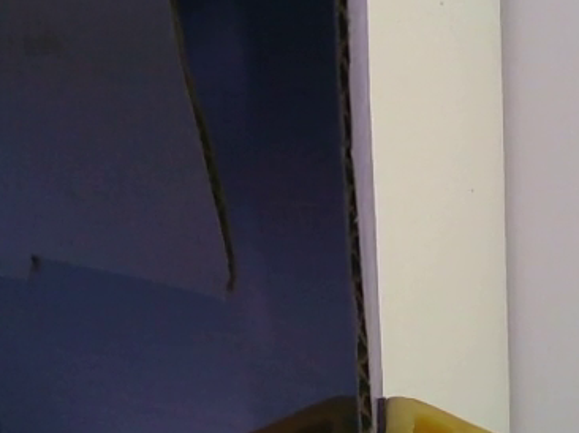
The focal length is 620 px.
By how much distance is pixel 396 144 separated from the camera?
32.2cm

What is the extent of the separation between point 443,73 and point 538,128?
0.449 feet

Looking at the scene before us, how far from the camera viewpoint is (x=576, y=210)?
463 millimetres

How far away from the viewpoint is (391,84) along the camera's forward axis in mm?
308

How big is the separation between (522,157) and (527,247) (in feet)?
0.268

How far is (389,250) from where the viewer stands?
33.0cm

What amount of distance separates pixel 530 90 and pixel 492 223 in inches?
4.22

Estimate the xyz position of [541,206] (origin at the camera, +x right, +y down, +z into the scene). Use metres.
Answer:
(0.204, -0.008, 0.479)

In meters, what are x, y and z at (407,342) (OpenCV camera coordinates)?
(0.071, 0.075, 0.365)

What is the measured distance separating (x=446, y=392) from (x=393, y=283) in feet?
0.460

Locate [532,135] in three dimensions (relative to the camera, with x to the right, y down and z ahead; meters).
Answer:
(0.189, -0.063, 0.460)

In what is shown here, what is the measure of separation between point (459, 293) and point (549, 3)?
0.215m

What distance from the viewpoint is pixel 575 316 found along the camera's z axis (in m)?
0.502

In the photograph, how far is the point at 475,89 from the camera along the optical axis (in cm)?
40.9

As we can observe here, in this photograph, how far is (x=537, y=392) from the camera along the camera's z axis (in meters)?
0.554

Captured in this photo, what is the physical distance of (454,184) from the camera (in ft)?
1.308

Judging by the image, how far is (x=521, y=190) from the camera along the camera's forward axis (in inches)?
19.08
